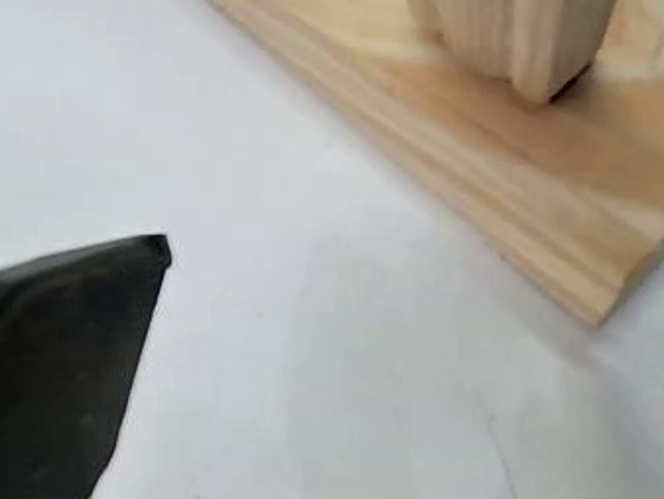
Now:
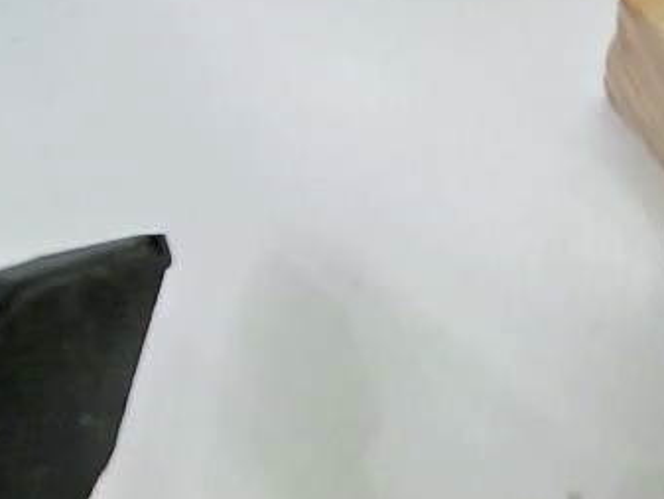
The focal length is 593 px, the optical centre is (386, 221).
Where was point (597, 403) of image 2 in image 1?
out of view
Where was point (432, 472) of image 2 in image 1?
out of view
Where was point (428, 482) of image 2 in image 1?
out of view
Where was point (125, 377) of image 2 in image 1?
on the gripper
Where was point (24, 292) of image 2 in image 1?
on the gripper
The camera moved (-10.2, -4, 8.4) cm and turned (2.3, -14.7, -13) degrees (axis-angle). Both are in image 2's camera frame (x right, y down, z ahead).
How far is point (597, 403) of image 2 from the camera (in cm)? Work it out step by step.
Same point in image 1: out of view, so can't triangulate
Depth ≈ 9.9 cm
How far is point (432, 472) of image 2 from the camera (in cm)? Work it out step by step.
Same point in image 1: out of view, so can't triangulate
Depth ≈ 9.9 cm
